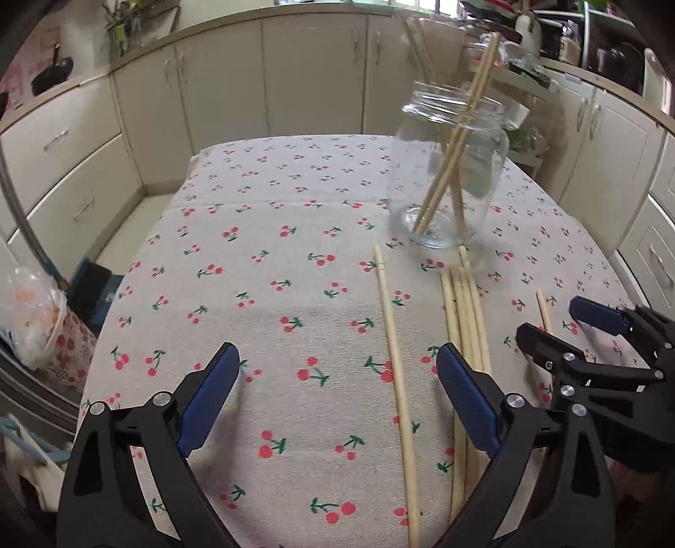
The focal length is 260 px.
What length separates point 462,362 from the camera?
0.303 feet

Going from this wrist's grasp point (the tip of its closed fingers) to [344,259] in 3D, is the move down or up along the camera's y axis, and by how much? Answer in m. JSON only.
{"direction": "up", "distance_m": 0.045}

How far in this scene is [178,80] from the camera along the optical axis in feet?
2.234

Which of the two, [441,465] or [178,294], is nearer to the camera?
[441,465]

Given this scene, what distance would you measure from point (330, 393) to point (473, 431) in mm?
70

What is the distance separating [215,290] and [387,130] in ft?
3.236

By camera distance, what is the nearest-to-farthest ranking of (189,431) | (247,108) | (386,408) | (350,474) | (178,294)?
(189,431) → (350,474) → (386,408) → (178,294) → (247,108)

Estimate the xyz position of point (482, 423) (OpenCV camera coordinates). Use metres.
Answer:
(0.048, 0.048, 0.065)

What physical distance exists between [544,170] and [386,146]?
0.906 m

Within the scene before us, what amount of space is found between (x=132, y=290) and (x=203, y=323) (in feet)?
0.253

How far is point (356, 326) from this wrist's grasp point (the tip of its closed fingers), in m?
0.020

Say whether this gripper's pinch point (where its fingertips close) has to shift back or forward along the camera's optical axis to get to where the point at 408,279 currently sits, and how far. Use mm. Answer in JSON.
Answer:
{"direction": "forward", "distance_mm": 41}

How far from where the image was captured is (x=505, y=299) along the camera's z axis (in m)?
0.159

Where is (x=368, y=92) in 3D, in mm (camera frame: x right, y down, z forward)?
(120, -675, 790)

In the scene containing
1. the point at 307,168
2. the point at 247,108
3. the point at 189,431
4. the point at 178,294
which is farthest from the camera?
the point at 247,108

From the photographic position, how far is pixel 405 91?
76.5 centimetres

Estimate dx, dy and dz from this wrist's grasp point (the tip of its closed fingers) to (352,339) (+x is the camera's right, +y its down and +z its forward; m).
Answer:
(0.010, 0.001, 0.009)

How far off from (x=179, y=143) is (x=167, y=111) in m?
0.169

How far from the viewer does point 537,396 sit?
107 millimetres

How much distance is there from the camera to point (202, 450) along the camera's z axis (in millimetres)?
90

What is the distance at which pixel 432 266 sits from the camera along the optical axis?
0.593 ft

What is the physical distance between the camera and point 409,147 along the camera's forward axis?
6.18 inches

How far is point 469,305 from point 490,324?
0.064 ft

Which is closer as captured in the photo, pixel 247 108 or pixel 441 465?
pixel 441 465

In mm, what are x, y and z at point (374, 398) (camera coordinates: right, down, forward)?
(19, 61, 116)

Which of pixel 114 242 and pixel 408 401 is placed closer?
pixel 408 401

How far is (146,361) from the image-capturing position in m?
0.117
